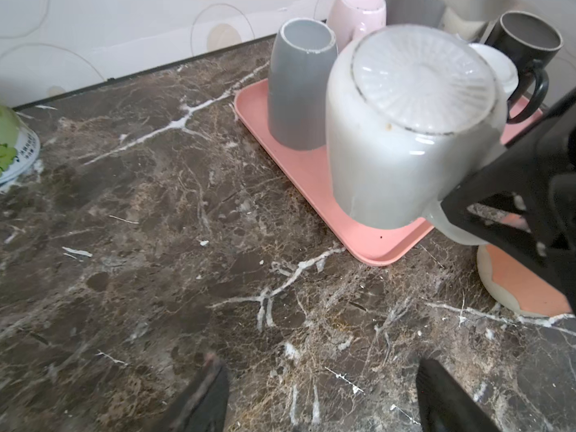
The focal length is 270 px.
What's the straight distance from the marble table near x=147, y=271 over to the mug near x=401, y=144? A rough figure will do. 9 inches
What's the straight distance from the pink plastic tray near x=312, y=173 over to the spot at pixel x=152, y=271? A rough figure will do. 7 inches
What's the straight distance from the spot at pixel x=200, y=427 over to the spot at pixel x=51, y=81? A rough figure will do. 17 inches
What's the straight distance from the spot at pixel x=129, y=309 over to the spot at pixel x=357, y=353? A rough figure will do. 7 inches
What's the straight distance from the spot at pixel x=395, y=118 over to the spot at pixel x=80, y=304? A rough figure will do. 11 inches
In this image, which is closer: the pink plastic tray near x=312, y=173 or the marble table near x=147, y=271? the marble table
